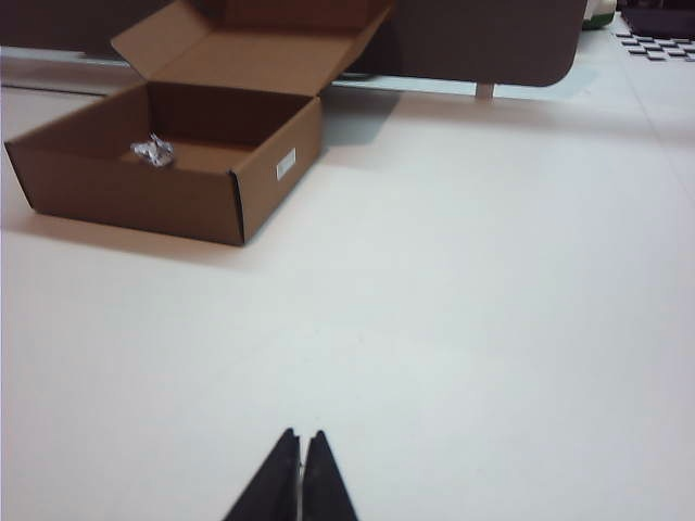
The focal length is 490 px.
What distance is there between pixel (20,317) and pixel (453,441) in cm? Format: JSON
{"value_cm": 28.2}

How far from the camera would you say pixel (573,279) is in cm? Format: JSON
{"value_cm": 35.4}

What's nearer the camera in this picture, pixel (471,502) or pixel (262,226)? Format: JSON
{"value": "pixel (471,502)"}

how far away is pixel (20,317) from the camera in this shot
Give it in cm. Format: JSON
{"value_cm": 32.2}

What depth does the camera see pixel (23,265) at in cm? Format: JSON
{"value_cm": 36.8}

